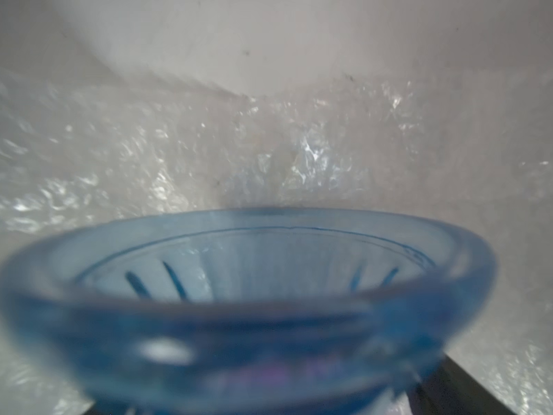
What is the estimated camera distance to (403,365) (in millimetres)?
92

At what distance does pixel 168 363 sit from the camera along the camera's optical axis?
0.276 feet

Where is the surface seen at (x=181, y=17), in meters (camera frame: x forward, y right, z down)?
(0.101, -0.041, -0.076)

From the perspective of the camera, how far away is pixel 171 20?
10.0 cm

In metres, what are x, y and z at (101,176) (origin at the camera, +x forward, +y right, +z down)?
(0.098, -0.075, -0.012)

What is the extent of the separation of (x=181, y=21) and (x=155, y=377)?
0.427 ft

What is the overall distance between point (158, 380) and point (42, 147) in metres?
0.10

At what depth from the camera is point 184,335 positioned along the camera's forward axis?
8.6cm

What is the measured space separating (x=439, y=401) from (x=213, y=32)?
0.15m

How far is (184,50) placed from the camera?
0.10 meters

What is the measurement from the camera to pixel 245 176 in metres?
0.11

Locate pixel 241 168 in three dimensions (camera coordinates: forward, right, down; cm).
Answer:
(10.6, -1.6, -1.6)

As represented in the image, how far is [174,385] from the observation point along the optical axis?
3.30 inches

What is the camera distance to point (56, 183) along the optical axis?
0.10 m

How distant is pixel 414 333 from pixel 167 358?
0.377 ft

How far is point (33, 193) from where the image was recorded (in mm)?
95

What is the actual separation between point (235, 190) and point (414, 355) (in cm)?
9.3

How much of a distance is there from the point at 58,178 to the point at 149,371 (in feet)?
0.27
